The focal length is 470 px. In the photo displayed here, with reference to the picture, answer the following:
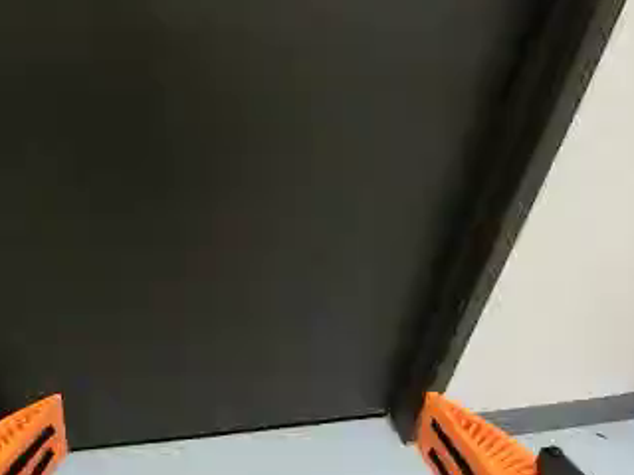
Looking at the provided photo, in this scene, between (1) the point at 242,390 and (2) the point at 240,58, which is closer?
(2) the point at 240,58

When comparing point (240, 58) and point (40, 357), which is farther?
point (40, 357)

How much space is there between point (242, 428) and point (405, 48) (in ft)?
2.607

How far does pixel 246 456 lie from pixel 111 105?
0.732 meters

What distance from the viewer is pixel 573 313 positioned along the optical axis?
990mm

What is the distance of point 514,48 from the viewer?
740mm

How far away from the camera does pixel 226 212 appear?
734 mm

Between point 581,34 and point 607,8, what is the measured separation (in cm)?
3.3

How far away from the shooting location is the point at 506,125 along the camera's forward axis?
77.7 cm

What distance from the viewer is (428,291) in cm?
95.7

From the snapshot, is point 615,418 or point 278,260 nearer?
point 278,260

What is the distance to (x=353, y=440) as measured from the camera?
102.8 cm

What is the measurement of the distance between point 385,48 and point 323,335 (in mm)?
515

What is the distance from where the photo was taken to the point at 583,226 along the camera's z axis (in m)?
0.865

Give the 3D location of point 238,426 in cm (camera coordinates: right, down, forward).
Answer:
(-17.3, 42.7, 101.8)

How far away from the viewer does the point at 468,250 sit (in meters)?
0.871

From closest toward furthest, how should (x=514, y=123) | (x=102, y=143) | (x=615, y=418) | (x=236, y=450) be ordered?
(x=102, y=143), (x=514, y=123), (x=236, y=450), (x=615, y=418)

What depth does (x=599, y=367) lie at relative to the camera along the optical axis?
1.121 m

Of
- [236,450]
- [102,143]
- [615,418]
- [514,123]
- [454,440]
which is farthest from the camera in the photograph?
[615,418]

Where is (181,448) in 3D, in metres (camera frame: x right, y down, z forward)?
(-0.286, 0.451, 0.941)

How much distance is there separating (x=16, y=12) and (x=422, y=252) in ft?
2.318

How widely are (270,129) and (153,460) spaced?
0.705m

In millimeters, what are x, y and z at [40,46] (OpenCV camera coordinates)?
(-330, -230, 555)
